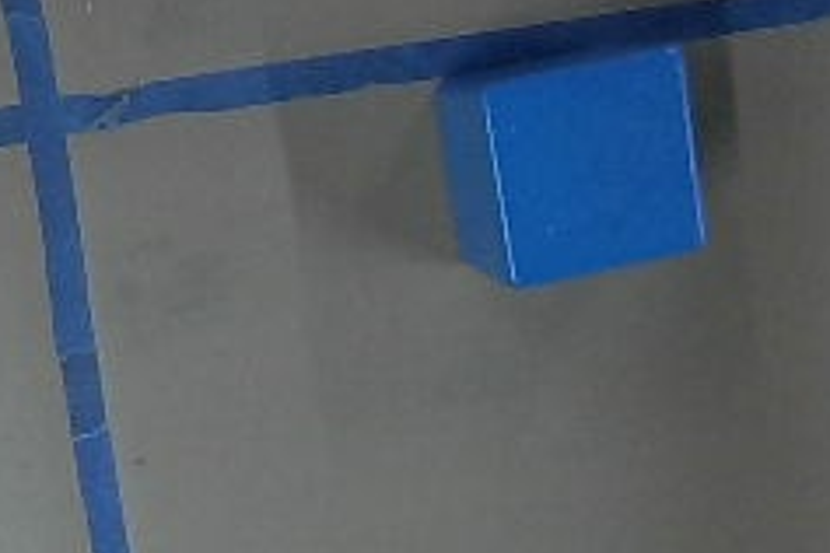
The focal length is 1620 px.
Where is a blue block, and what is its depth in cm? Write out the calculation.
Pixel: (572, 162)
Edges: (448, 190), (697, 149)
Size in pixels = sqrt((697 - 448)^2 + (190 - 149)^2) = 252 px
Actual size ≈ 6.2 cm
Depth = focal length * actual size / size in pixels = 1620 * 6.2 / 252 = 39.9 cm
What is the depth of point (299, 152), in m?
0.425
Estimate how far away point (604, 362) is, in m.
0.445
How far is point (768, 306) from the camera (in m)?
0.445
